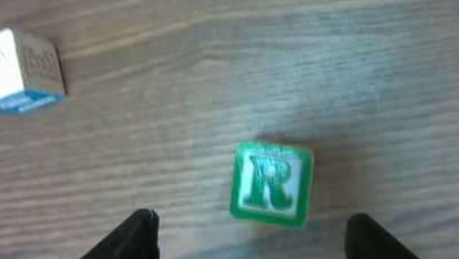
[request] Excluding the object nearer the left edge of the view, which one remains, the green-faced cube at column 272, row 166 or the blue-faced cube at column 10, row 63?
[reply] the green-faced cube
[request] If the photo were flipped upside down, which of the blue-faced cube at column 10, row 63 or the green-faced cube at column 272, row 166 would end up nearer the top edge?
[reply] the green-faced cube
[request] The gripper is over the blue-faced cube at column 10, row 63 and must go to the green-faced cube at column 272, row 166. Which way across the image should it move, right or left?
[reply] right
